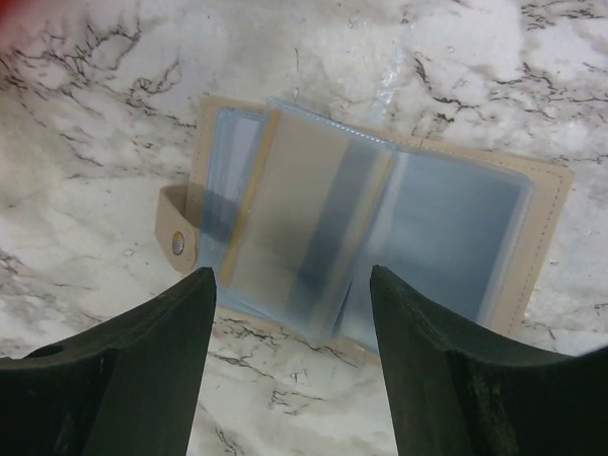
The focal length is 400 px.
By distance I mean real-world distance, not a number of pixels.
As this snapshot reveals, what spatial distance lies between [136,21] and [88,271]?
13.6 cm

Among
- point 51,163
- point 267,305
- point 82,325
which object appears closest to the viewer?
point 267,305

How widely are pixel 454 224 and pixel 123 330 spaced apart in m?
0.125

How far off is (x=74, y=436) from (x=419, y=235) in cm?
13.5

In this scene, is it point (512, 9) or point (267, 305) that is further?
point (267, 305)

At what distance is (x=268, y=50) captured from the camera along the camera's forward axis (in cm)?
17.2

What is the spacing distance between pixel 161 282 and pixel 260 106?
10.8 centimetres

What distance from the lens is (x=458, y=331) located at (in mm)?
85

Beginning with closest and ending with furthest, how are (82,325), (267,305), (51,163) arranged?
(267,305) → (51,163) → (82,325)

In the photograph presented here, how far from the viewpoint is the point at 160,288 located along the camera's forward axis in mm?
216

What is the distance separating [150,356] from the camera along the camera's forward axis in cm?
8.9

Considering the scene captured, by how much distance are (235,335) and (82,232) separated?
0.342 feet

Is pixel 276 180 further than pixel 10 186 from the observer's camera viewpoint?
No

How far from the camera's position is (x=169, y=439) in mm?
101

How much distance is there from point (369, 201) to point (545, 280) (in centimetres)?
8.0

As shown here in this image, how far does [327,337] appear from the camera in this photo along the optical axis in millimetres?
187

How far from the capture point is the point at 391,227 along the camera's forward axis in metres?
0.166

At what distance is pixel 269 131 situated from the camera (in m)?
0.169

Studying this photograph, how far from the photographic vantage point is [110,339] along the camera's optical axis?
8.3 centimetres

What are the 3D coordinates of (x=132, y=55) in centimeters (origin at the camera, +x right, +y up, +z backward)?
(-8.3, 8.3, -19.0)

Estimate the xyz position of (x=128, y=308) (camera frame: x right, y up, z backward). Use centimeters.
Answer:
(-10.0, -4.6, -22.6)

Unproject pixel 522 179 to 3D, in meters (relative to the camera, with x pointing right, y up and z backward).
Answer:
(0.083, 0.018, -0.149)

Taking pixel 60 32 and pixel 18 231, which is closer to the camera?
pixel 60 32
